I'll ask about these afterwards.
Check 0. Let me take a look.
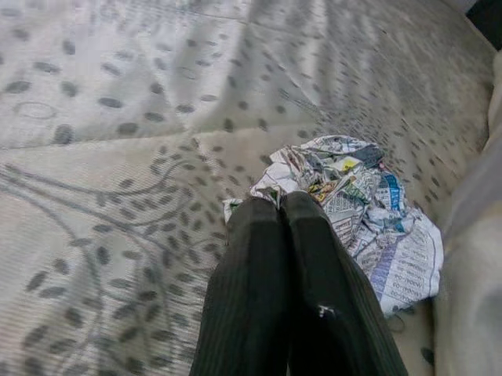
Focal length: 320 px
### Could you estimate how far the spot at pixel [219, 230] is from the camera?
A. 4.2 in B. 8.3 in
A. 4.2 in

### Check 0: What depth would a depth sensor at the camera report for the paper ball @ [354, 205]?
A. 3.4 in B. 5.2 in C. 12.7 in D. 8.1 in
B. 5.2 in

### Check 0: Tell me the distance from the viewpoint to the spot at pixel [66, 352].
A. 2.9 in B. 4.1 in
A. 2.9 in

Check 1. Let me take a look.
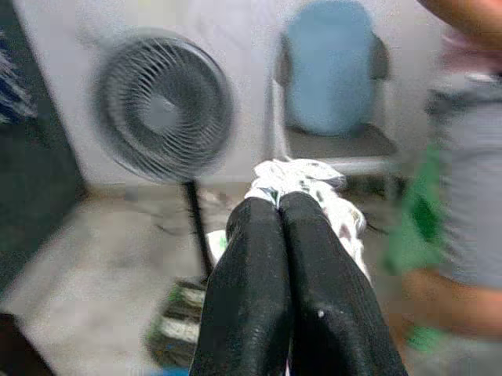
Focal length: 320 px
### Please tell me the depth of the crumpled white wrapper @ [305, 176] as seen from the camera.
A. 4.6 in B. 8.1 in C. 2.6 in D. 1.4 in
A. 4.6 in

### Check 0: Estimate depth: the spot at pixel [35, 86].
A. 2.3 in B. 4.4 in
B. 4.4 in

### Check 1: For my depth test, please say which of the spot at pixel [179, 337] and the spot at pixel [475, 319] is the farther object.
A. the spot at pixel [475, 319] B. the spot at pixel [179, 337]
B. the spot at pixel [179, 337]

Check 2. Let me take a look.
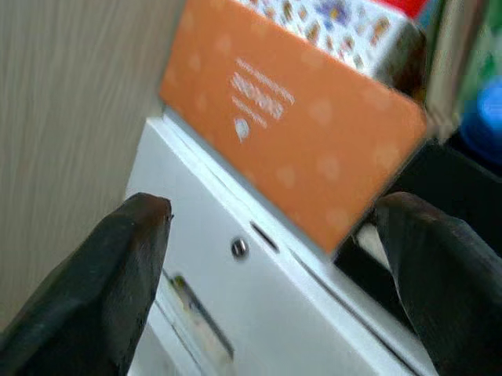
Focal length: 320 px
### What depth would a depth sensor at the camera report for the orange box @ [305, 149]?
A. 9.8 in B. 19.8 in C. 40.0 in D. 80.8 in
A. 9.8 in

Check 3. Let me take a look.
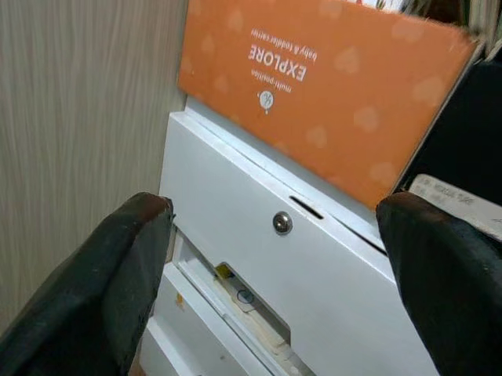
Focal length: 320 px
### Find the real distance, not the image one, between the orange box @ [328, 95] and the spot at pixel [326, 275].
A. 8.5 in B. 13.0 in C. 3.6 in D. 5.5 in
D. 5.5 in

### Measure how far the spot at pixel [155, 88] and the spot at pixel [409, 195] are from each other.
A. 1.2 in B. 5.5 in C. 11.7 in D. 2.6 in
C. 11.7 in

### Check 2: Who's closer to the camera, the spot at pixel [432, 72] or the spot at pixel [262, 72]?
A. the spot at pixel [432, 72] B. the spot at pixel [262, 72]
A. the spot at pixel [432, 72]

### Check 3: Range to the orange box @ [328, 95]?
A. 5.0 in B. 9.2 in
B. 9.2 in

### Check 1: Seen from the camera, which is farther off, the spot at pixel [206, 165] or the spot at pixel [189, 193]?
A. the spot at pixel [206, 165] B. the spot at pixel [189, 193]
B. the spot at pixel [189, 193]

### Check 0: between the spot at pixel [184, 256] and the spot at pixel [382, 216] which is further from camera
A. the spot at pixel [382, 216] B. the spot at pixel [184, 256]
A. the spot at pixel [382, 216]

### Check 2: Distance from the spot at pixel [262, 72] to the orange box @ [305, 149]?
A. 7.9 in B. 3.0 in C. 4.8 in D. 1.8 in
B. 3.0 in

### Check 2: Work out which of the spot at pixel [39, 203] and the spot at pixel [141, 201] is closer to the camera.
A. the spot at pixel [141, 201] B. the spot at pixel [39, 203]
A. the spot at pixel [141, 201]

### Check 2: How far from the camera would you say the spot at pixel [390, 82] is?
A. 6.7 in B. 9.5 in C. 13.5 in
B. 9.5 in

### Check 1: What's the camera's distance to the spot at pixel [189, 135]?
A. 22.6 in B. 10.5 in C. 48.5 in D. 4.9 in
A. 22.6 in

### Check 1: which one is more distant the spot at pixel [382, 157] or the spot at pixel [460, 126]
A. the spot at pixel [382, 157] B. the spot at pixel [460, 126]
A. the spot at pixel [382, 157]

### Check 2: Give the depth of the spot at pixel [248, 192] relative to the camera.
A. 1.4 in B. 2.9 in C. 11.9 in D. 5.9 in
C. 11.9 in

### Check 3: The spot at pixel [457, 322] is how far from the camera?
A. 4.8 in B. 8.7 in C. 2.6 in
C. 2.6 in

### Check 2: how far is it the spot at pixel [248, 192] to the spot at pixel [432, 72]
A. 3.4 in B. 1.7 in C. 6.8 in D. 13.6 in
C. 6.8 in

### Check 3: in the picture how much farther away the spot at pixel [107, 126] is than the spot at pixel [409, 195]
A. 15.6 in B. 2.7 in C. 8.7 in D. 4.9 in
C. 8.7 in

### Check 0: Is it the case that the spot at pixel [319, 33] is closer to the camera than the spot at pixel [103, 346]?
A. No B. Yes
A. No

